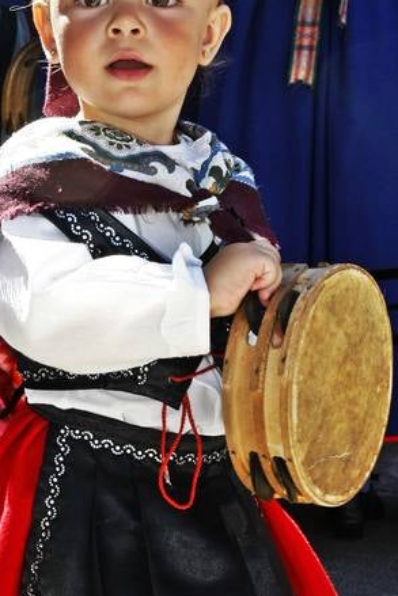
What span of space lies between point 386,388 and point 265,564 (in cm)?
27

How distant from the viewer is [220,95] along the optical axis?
126 inches

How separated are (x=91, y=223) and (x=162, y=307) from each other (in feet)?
0.54

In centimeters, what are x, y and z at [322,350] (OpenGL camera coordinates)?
(14, -6, -155)

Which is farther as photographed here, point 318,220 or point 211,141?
point 318,220

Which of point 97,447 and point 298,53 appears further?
point 298,53

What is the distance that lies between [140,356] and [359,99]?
1.70 meters

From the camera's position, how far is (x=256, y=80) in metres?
3.13

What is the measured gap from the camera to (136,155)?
1612 millimetres

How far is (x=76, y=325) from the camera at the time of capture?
145 cm

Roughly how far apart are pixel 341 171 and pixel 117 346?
1674 mm

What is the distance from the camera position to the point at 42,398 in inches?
64.0

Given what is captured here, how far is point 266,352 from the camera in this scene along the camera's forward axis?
1.50 meters

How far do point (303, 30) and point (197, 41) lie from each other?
4.61 feet

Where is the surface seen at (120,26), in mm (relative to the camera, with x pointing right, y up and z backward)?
(-92, 318, -1587)

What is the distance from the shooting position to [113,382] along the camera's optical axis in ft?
5.21

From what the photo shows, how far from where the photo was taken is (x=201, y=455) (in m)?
1.60

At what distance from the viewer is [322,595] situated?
1710 mm

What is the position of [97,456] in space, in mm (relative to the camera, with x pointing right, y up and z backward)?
(-121, -189, -1600)

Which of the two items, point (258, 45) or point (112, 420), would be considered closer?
point (112, 420)

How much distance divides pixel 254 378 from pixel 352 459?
21 centimetres
